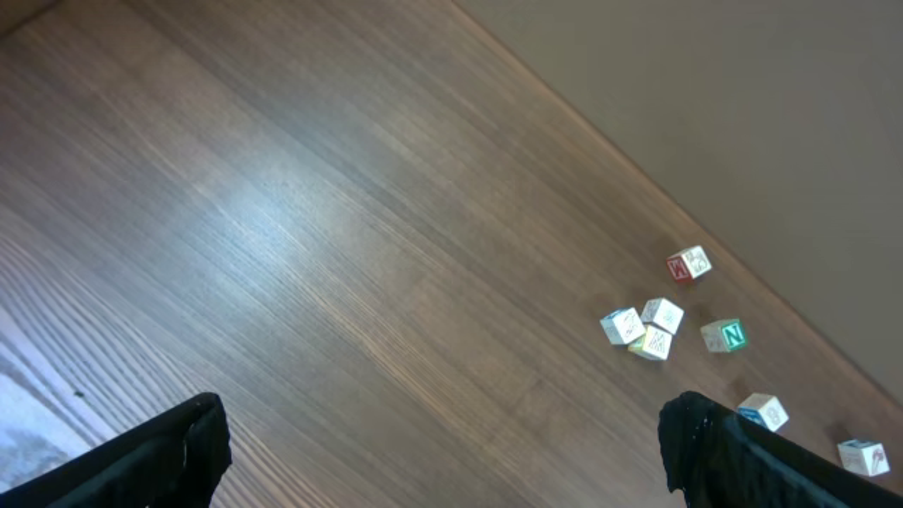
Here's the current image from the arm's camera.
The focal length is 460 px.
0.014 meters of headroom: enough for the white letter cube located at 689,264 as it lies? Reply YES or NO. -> NO.
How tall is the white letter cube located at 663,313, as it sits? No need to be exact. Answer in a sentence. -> It's 0.03 meters tall.
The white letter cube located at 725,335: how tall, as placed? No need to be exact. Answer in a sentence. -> Its top is 0.03 meters up.
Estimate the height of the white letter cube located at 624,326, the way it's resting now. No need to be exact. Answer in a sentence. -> Its top is 0.03 meters up.
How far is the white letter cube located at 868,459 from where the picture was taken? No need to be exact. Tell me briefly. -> Estimated at 0.52 meters.
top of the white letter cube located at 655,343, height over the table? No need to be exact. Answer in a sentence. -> Its top is 0.03 meters up.
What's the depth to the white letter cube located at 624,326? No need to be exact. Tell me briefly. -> 0.49 meters or so.
